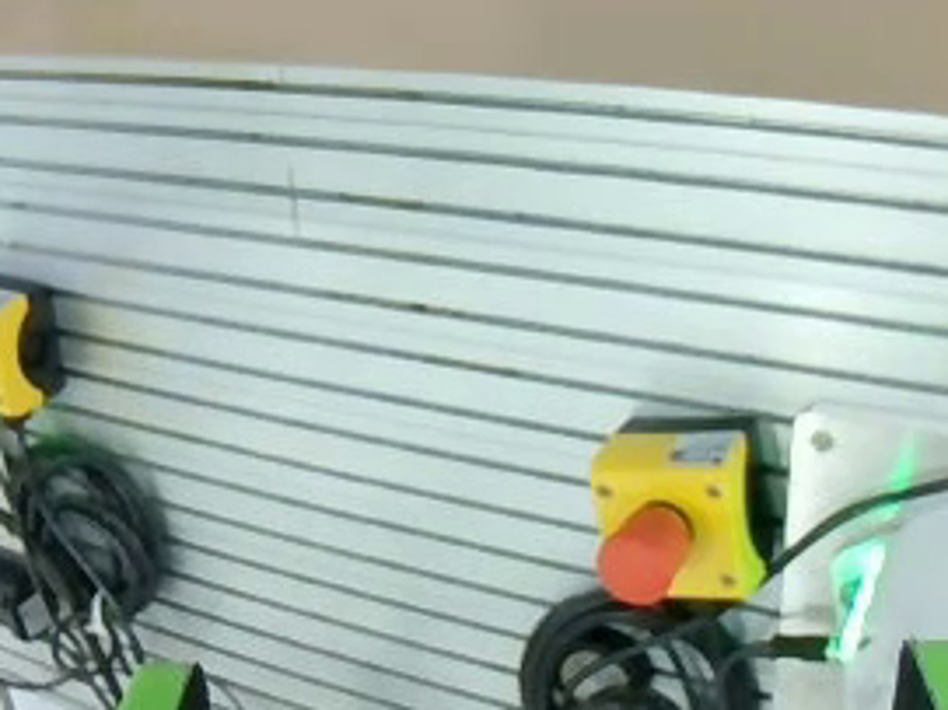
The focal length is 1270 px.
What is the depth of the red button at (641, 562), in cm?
59.3
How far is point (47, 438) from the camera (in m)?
0.877
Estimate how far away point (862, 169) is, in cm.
55.7
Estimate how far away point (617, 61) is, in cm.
43.9
